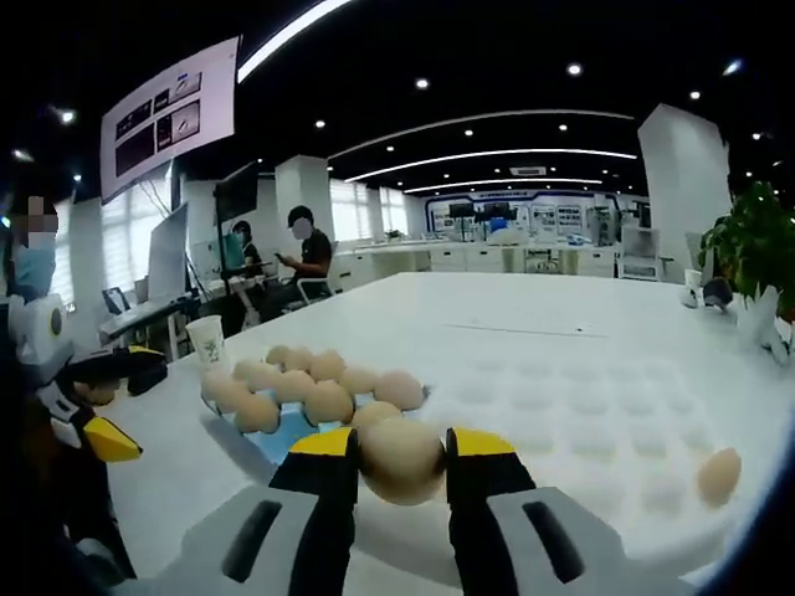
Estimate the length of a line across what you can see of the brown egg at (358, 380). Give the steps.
Physical span ~ 3.6 cm
Endpoints: (339, 380), (377, 380)
Span in pixels = 377 - 339 = 38 px
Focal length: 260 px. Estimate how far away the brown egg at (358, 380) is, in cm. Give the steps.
Depth = focal length * physical span / span in pixels = 260 * 3.6 / 38 = 24.6 cm
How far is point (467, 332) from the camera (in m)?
0.443
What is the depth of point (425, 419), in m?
0.192
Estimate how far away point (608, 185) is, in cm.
429.6
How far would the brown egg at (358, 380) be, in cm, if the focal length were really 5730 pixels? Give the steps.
Depth = focal length * physical span / span in pixels = 5730 * 3.6 / 38 = 542.8 cm
